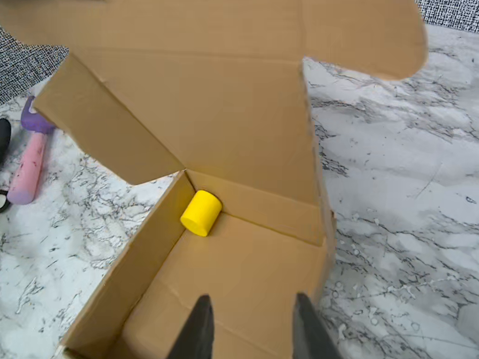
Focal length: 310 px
Is the gripper's aim off the box at pixel 177,90 by no more than 2 centimetres?
=> No
Tell me how much farther the gripper must advance to line up with the small yellow cylinder at pixel 201,212. Report lengths in centimeters.
=> 16.4 centimetres
